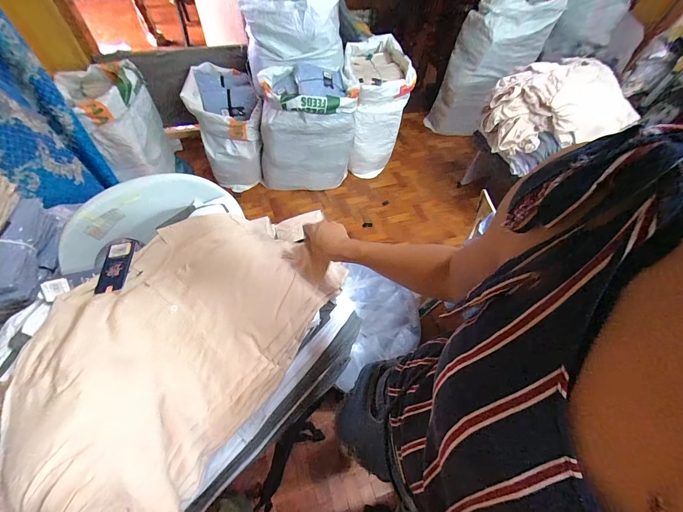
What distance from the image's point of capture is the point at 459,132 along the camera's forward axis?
6.701ft

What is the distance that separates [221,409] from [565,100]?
1450mm

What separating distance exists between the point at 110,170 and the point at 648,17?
2.888 metres

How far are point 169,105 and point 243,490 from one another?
1.810m

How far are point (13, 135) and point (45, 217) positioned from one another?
0.321 meters

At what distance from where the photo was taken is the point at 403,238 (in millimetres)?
1591

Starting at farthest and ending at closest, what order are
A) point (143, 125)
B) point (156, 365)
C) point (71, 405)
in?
point (143, 125) → point (156, 365) → point (71, 405)

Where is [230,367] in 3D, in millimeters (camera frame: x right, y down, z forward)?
(-196, 197, 529)

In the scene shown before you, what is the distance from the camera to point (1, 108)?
0.797 m

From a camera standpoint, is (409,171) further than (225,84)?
Yes

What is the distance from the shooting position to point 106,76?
138.4 cm

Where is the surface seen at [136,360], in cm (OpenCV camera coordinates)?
(-31.6, 16.2, 46.2)

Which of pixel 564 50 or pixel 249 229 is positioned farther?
pixel 564 50

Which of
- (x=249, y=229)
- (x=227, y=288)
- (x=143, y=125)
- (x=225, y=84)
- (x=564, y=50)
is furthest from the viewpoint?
(x=564, y=50)

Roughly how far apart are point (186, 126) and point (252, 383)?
1.717 metres

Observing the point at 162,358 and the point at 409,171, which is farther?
the point at 409,171

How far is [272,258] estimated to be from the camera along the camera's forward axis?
1.935 ft

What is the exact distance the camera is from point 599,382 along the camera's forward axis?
150mm

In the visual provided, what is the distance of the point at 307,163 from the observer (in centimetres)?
149.2

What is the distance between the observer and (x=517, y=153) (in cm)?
125.2

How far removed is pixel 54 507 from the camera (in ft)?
1.080

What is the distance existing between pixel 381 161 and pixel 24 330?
1599 millimetres

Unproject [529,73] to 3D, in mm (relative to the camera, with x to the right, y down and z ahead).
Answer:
(718, -697, 1145)
